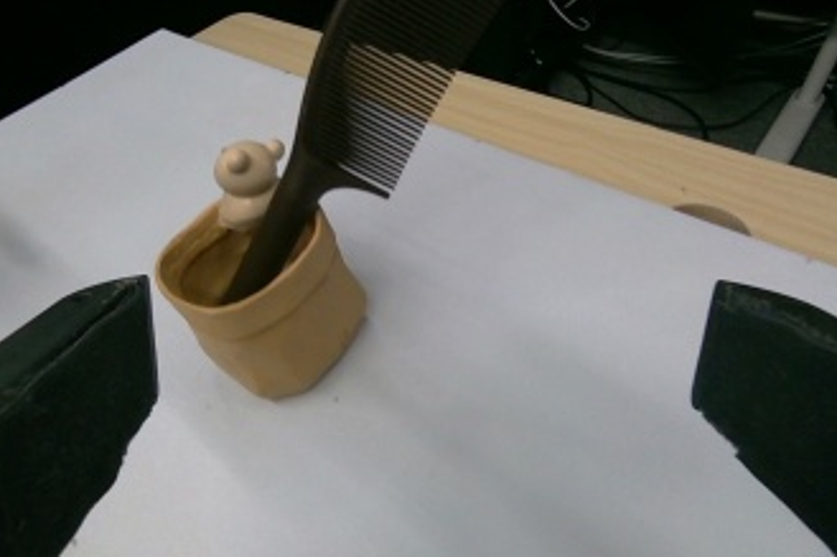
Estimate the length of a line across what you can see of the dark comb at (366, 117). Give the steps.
Physical size ≈ 5.1 cm
Edge pixels: (309, 80), (414, 148)
Size in pixels = sqrt((414 - 309)^2 + (148 - 80)^2) = 125 px
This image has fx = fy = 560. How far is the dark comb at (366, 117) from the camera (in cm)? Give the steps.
Distance = focal length * physical size / size in pixels = 560 * 5.1 / 125 = 22.8 cm
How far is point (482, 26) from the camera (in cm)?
21.3
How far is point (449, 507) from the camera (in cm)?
22.6
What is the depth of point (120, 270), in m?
0.352
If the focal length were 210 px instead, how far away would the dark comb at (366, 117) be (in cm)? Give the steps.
Distance = focal length * physical size / size in pixels = 210 * 5.1 / 125 = 8.6 cm
